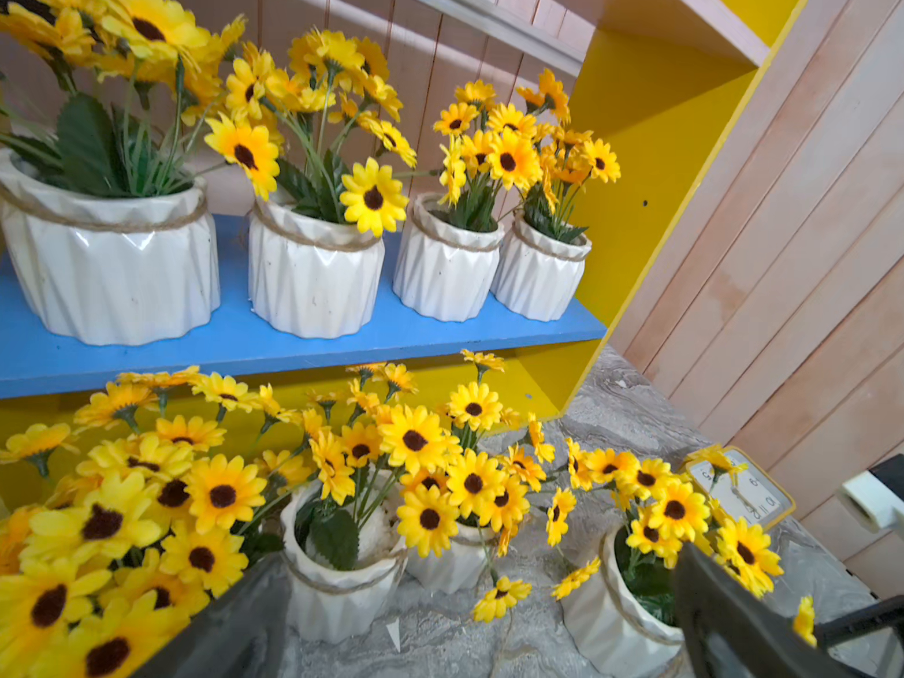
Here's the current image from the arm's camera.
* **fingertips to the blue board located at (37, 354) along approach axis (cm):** 11.5
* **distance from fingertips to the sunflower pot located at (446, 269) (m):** 0.249
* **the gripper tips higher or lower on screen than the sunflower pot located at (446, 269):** lower
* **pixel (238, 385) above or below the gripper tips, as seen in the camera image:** above
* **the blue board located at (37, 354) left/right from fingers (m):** 0.230 left
